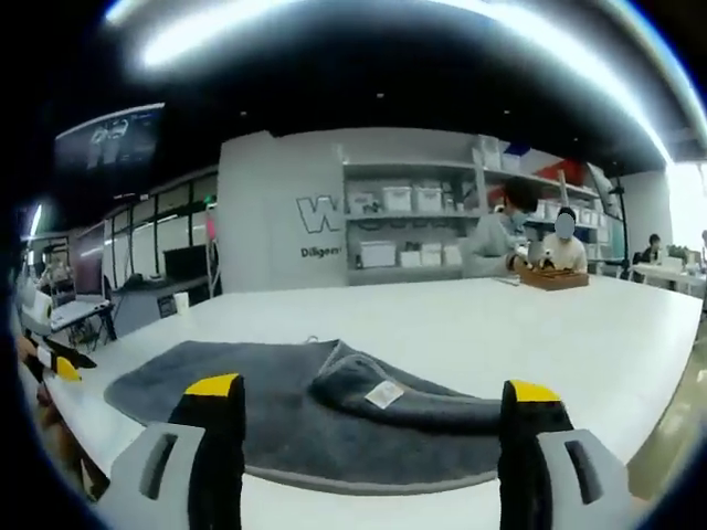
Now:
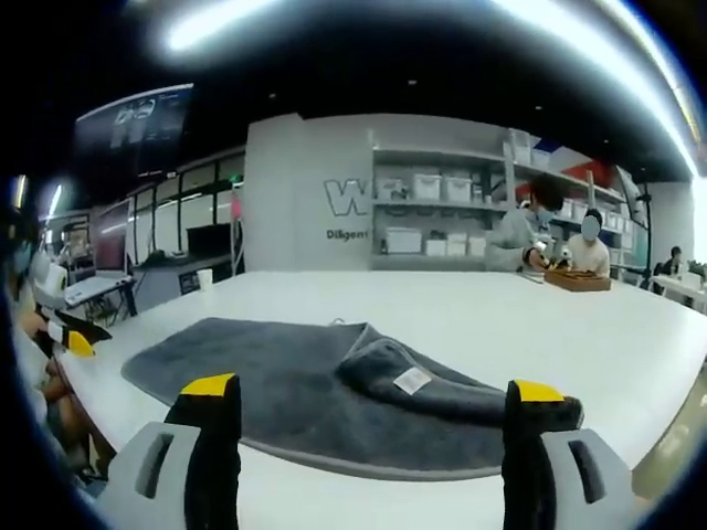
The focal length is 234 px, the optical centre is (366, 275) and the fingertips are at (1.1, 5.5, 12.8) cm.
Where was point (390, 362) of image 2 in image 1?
[361, 377]
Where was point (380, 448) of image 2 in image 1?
[354, 464]
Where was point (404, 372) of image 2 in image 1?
[376, 386]
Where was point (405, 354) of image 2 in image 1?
[377, 368]
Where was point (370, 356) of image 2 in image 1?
[341, 371]
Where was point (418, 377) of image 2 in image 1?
[390, 390]
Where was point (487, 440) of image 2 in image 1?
[466, 449]
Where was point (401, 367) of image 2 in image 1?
[372, 381]
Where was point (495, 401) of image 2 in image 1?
[472, 409]
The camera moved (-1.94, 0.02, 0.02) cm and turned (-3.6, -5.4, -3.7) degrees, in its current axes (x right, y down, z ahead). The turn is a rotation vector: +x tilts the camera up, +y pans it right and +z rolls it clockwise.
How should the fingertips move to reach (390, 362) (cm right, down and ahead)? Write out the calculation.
In image 1: (361, 377)
Lens distortion: too large to triangulate
Depth by eye ≈ 29.6 cm
Right of the camera ≈ 3.1 cm
Down from the camera ≈ 11.7 cm
Offset = (right, down, depth) − fingertips = (3.1, 11.7, 29.6) − (1.1, 5.5, 12.8) = (2.0, 6.2, 16.8) cm
Is that point where the fingertips would close? no
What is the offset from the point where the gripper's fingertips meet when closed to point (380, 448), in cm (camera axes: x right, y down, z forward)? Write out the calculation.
In image 1: (354, 464)
Lens distortion: too large to triangulate
Depth by eye ≈ 18.5 cm
Right of the camera ≈ 1.3 cm
Down from the camera ≈ 17.2 cm
Offset = (right, down, depth) − fingertips = (1.3, 17.2, 18.5) − (1.1, 5.5, 12.8) = (0.2, 11.7, 5.7) cm
Is that point where the fingertips would close? no
